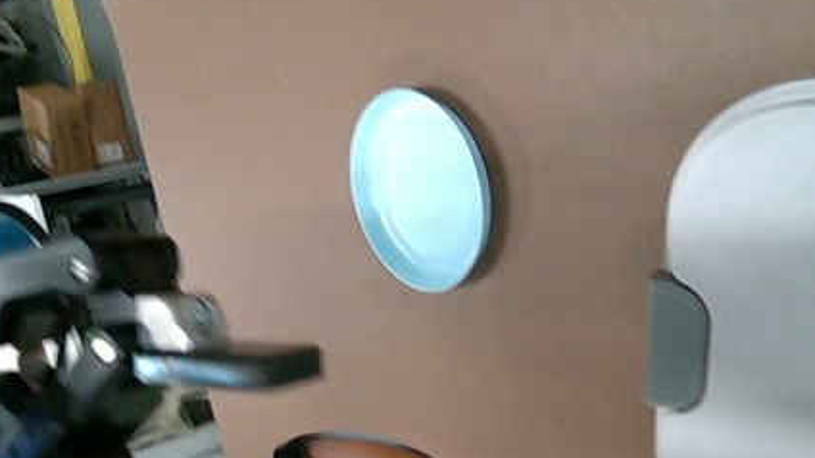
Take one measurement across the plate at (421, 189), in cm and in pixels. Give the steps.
Real size ≈ 18.3 cm
Opposite edges: (398, 90), (443, 291)
Apparent size = √((443 - 398)² + (291 - 90)²) = 206 px
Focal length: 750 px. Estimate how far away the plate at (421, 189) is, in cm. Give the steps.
Depth = focal length · real size / apparent size = 750 · 18.3 / 206 = 66.6 cm
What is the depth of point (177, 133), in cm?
108.8
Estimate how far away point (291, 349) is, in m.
0.219
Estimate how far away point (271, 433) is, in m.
1.139
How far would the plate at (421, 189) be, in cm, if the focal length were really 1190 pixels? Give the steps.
Depth = focal length · real size / apparent size = 1190 · 18.3 / 206 = 105.7 cm
